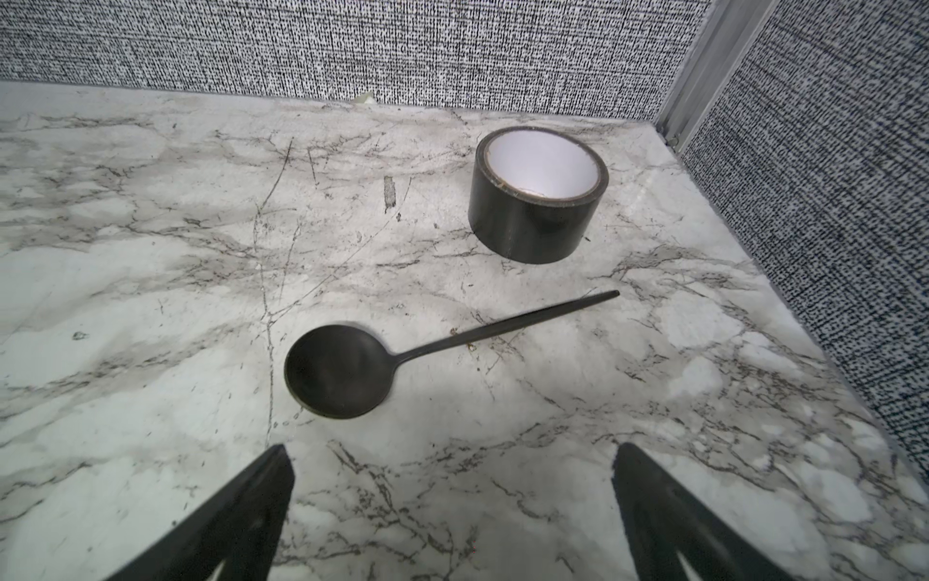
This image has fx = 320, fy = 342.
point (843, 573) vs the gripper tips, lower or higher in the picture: lower
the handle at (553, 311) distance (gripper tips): 13 centimetres
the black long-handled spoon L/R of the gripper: left
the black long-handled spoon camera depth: 17 centimetres
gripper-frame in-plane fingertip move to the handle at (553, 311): right: 6 centimetres; down: 2 centimetres
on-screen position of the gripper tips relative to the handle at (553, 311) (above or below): below
